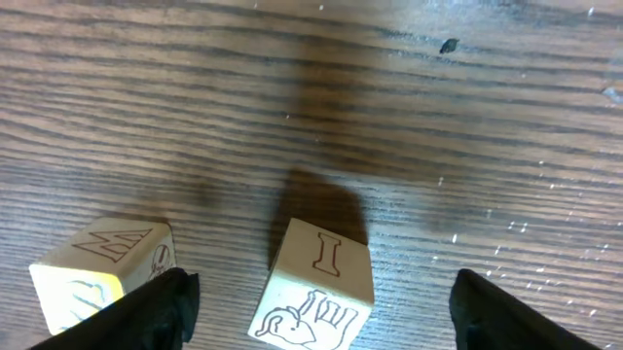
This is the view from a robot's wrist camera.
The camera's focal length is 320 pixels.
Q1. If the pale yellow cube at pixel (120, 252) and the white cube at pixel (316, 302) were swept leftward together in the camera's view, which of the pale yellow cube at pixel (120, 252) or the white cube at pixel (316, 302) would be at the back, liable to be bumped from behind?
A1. the white cube

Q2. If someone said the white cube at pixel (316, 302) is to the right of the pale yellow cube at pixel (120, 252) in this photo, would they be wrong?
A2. no

